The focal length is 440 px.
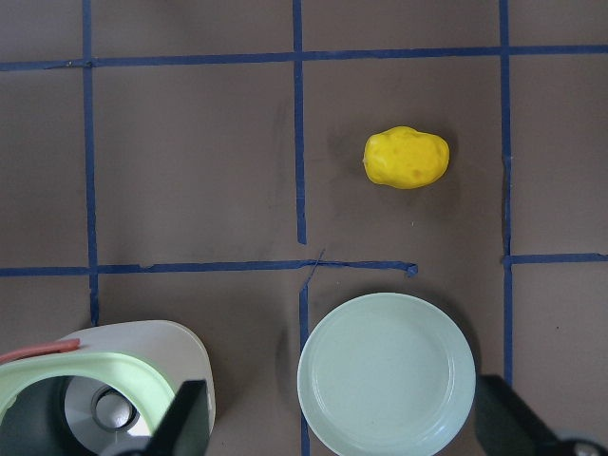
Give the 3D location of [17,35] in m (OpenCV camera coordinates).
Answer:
(-0.338, -0.219, 0.503)

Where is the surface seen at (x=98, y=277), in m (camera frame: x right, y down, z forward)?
(-0.247, 0.062, 0.513)

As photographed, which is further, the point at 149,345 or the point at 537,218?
the point at 537,218

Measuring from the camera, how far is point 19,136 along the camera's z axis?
0.51 metres

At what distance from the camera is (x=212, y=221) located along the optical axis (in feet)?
1.67

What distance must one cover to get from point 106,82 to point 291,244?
0.28 m

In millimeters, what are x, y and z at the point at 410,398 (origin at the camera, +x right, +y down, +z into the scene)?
(117, 201, 508)

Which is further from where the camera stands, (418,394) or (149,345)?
(418,394)

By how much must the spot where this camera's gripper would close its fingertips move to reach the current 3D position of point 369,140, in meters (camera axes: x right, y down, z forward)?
(0.052, -0.151, 0.308)

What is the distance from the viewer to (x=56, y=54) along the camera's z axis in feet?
1.65

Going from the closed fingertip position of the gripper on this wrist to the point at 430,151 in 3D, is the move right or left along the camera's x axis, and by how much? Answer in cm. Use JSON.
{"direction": "right", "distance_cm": 11.4}

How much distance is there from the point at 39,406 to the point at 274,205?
1.130ft

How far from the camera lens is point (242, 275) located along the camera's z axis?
51.2cm

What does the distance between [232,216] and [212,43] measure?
19.9 cm

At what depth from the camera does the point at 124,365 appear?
351 mm

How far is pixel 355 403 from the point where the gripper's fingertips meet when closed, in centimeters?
38.0

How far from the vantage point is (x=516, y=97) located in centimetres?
50.2

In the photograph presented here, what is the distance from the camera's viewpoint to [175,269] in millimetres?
512

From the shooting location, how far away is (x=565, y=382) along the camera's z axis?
1.682 ft

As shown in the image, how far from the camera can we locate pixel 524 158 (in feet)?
1.66

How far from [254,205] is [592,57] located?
1.390 ft

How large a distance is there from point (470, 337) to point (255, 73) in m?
0.40

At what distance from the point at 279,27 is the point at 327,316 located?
33.4 cm

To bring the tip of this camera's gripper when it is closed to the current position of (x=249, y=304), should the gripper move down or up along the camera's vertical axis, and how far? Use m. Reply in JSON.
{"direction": "down", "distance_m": 0.033}

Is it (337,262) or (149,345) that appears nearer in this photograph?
(149,345)
